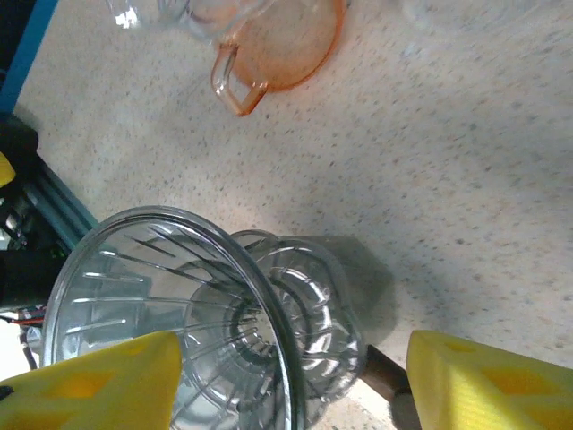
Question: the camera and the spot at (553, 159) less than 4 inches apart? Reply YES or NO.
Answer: NO

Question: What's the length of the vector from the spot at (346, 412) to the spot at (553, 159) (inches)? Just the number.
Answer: 8.3

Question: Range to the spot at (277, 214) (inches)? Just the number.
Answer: 11.2

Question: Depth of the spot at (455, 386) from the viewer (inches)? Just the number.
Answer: 2.7

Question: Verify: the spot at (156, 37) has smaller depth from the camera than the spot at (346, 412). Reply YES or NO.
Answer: NO

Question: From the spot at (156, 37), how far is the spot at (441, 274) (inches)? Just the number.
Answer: 14.0

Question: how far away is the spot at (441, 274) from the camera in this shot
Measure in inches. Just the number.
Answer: 8.9

